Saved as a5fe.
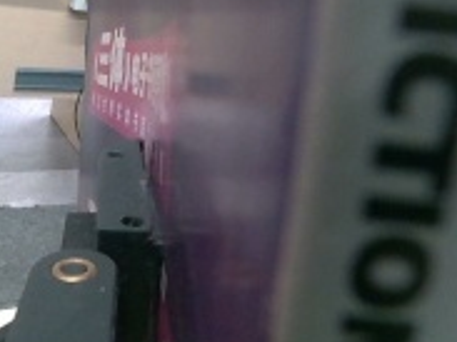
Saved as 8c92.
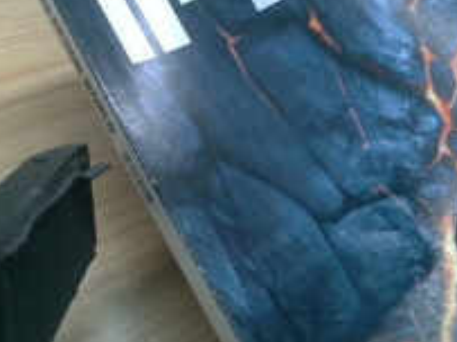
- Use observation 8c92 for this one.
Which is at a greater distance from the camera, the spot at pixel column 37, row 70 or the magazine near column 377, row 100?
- the spot at pixel column 37, row 70
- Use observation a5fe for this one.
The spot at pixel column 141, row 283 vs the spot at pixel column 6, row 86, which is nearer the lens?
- the spot at pixel column 141, row 283
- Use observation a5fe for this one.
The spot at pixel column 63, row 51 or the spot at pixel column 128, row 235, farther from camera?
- the spot at pixel column 63, row 51
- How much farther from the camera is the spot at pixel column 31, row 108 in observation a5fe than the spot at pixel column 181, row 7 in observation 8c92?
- 6.3 feet
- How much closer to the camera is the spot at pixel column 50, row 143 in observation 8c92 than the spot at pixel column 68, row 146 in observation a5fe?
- 5.7 feet
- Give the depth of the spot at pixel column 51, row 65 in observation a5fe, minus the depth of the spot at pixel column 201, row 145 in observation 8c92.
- 4.2 feet
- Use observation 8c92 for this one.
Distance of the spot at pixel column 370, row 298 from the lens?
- ~0.3 feet
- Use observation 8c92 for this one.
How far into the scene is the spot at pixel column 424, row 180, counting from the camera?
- ~0.4 feet
